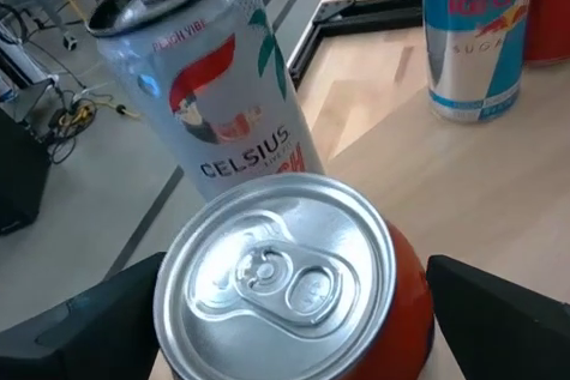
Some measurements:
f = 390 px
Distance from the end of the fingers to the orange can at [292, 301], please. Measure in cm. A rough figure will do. 3
